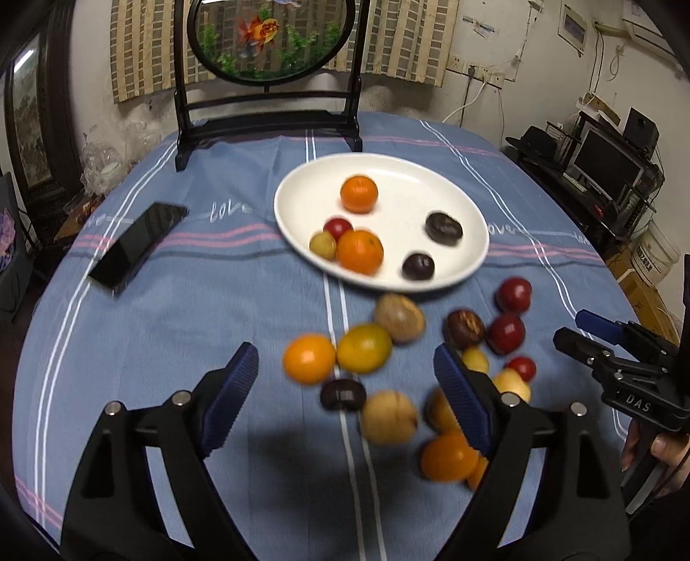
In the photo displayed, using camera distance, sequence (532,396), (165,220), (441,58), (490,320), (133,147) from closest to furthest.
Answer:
(532,396), (490,320), (165,220), (441,58), (133,147)

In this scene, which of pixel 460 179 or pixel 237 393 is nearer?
pixel 237 393

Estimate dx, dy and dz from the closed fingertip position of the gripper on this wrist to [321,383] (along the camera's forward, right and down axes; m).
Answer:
(0.053, -0.017, 0.046)

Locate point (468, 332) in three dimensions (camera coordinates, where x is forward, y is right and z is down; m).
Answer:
(0.204, 0.104, 0.049)

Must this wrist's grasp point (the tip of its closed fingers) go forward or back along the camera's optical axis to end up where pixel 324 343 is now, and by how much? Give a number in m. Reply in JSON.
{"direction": "forward", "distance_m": 0.049}

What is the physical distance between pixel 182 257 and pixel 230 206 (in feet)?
0.278

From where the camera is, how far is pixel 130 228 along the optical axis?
0.853 feet

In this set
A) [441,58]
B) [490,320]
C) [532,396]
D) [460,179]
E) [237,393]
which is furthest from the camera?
[441,58]

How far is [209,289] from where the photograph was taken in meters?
0.227

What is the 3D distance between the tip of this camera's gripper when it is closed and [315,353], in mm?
49

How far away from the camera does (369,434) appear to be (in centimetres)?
14.8

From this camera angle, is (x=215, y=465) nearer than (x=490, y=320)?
Yes

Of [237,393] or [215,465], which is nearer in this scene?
[237,393]

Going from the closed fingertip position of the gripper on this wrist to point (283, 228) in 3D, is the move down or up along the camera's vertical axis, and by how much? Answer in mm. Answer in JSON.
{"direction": "up", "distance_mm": 77}

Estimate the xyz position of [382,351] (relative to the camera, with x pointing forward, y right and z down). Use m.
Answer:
(0.178, 0.026, 0.054)

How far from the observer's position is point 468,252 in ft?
0.907

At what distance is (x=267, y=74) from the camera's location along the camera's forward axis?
368mm

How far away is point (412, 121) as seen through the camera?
599mm

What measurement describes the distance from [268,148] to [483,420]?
1.621ft

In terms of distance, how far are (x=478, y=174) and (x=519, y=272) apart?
0.809ft

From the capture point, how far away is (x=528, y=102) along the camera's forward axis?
939 mm

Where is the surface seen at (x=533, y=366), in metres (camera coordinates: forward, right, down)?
(0.179, 0.166, 0.081)

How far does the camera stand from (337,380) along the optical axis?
17.0 centimetres

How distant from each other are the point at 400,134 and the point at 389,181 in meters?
0.245

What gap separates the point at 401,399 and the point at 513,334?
119mm

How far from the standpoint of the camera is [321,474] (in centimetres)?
13.8

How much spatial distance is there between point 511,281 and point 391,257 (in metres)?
0.131
